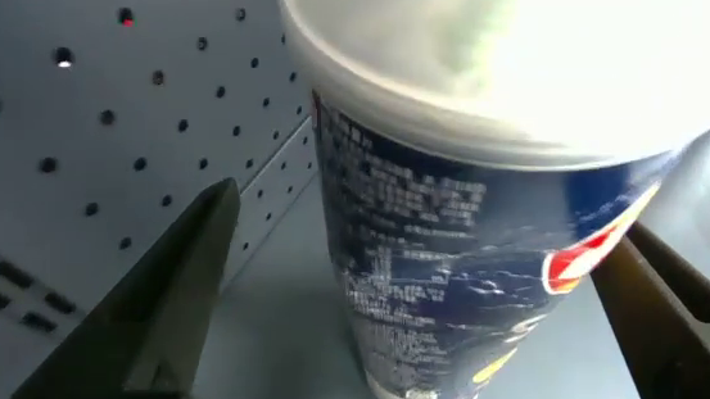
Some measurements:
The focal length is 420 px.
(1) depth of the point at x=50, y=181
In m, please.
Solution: 0.164
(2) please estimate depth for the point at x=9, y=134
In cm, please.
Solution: 14.8
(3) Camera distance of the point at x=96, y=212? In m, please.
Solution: 0.184
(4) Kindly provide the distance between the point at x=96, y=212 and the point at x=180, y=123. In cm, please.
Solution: 5.5
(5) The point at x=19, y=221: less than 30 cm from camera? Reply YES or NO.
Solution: YES
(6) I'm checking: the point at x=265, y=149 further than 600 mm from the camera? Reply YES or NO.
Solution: NO
